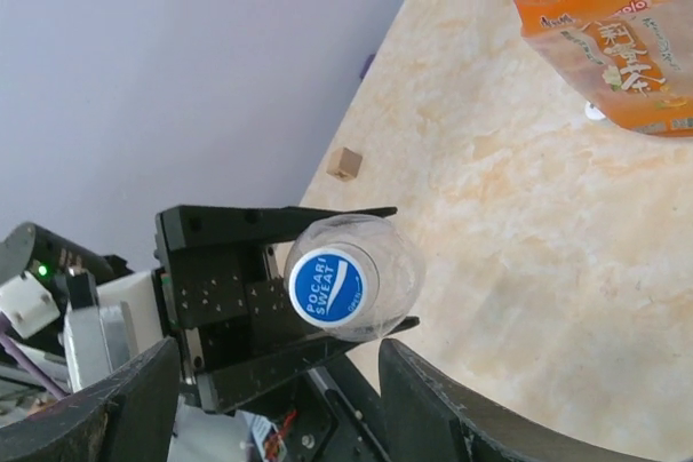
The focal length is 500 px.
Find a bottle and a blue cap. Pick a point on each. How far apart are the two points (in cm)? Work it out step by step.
Bottle: at (355, 262), depth ~ 17.4 cm
Blue cap: at (327, 280), depth ~ 17.6 cm
Difference in the image plane ~ 1.1 cm
Depth difference = 17.6 - 17.4 = 0.2 cm
Straight-line distance = sqrt(difference in the image plane**2 + depth difference**2) = sqrt(1.1**2 + 0.2**2) = 1.1 cm
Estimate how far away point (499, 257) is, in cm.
39.2
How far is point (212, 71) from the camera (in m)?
0.717
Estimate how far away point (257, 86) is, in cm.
74.5
